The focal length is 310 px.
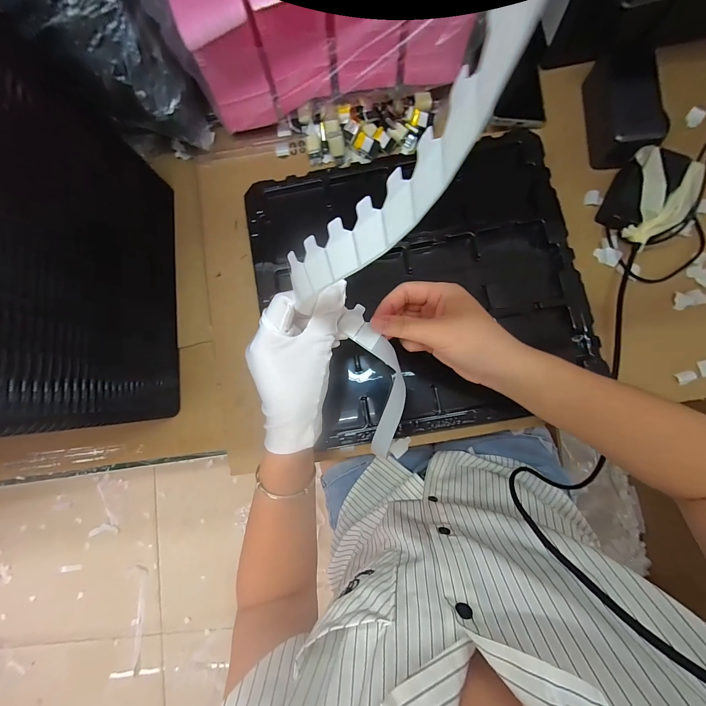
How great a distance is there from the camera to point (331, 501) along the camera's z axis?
51.0 cm

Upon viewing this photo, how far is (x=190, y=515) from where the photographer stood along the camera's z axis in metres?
1.11

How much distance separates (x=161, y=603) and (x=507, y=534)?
1.36 m

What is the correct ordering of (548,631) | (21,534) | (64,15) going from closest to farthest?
(548,631) < (64,15) < (21,534)

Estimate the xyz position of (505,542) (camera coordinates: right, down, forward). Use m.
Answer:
(0.146, 0.182, 0.296)

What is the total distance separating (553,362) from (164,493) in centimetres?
133.7

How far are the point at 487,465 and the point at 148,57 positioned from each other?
680 mm

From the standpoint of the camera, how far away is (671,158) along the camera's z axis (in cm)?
34.4

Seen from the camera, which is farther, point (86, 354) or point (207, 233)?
point (207, 233)

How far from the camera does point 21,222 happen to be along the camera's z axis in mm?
274

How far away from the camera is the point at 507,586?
240 mm

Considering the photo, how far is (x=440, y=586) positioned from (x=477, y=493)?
0.20 meters

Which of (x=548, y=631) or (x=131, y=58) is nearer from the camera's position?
(x=548, y=631)

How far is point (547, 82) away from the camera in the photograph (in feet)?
1.41

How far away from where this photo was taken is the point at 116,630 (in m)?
1.11

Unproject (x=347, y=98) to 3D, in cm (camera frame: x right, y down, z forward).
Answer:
(-0.8, -33.2, 40.4)

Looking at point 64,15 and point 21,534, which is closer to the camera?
point 64,15

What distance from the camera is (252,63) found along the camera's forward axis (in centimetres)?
36.1

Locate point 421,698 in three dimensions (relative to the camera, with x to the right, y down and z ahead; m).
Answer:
(0.038, 0.194, 0.173)

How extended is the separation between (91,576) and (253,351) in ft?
4.86

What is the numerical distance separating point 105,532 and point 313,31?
1556mm

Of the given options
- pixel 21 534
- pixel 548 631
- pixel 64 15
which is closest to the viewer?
pixel 548 631

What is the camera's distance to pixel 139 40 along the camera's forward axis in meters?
0.34
